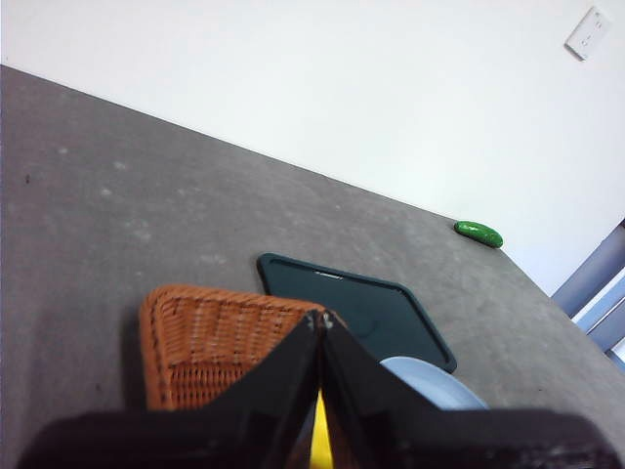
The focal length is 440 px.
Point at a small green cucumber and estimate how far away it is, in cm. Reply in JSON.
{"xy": [479, 233], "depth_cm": 111.5}
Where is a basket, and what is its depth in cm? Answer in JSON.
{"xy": [211, 343], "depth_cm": 38.0}
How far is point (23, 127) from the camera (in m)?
0.535
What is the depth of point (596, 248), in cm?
144.4
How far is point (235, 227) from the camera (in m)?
0.601
